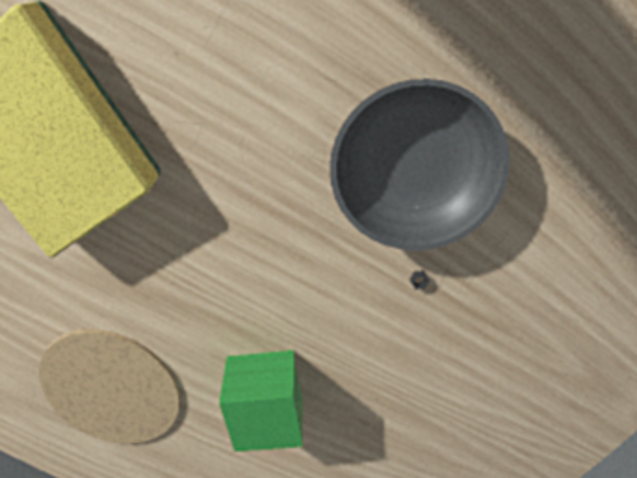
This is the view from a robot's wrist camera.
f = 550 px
### Say whether the coaster at (108, 385) sits closer to the lens than the bowl at (418, 164) does. Write 1 for yes and 0 for no.
0

### Which of the nut at (418, 285) and the sponge at (43, 129) is at the greater distance from the camera?
the nut

### From the camera's point of view, is the cube at (262, 400) more than 0.2 meters away? Write 1 for yes and 0 for no.
1

### Depth of the spot at (593, 112) from the viewer? Answer in metres. Roughly is fine.
~0.26 meters

### So how far away from us is the spot at (597, 170) in this picture? Answer in metres. Roughly is fine.
~0.28 meters

